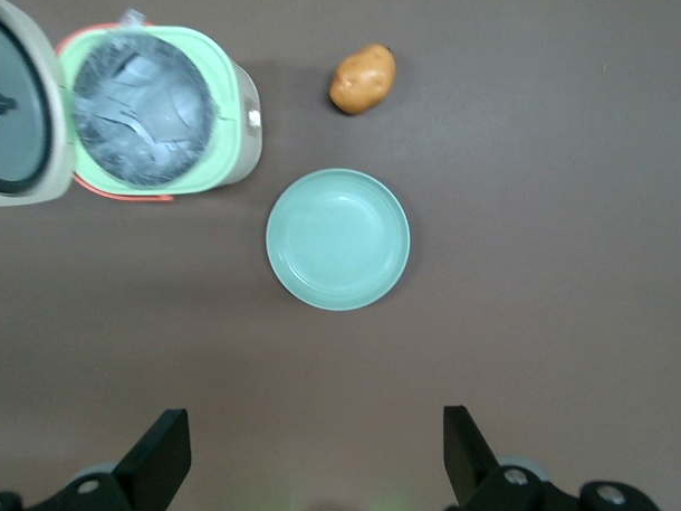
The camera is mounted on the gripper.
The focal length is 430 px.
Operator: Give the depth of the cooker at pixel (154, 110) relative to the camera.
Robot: 0.410 m
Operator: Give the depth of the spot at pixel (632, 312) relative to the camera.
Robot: 0.615 m
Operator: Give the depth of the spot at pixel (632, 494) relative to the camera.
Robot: 0.086 m
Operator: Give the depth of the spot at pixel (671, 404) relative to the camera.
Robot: 0.639 m
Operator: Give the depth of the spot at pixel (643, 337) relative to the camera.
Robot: 0.621 m
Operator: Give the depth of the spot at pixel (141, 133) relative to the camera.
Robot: 0.416 m
